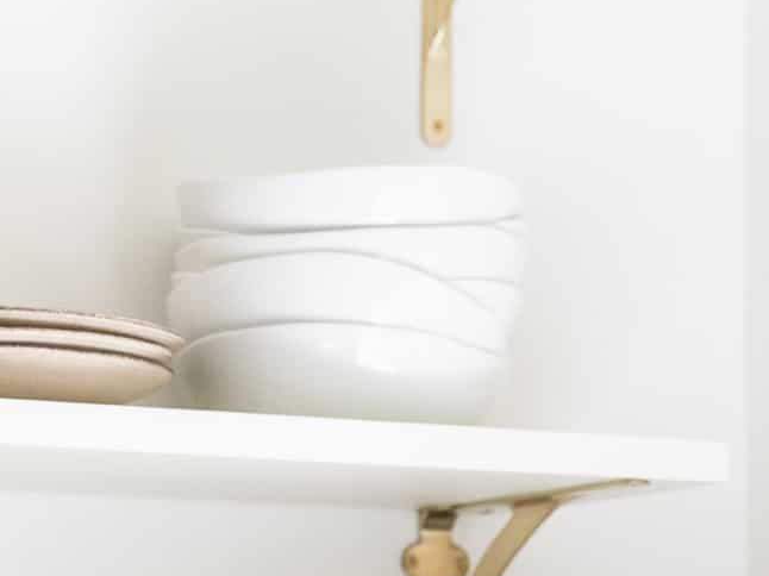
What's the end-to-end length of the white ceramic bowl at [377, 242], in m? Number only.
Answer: 0.18
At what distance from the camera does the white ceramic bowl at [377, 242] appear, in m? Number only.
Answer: 1.77
